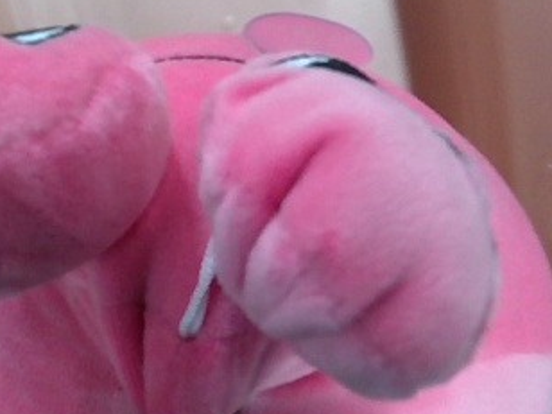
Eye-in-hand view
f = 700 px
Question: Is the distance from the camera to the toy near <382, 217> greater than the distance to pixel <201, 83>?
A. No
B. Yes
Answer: A. No

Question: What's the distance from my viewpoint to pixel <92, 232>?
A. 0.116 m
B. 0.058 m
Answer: A. 0.116 m

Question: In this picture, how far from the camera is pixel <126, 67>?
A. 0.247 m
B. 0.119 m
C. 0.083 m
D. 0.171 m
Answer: B. 0.119 m

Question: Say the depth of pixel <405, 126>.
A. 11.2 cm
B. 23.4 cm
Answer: A. 11.2 cm

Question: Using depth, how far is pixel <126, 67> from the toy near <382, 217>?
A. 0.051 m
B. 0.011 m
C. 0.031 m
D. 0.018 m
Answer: A. 0.051 m

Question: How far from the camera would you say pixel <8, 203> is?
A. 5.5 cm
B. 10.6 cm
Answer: B. 10.6 cm

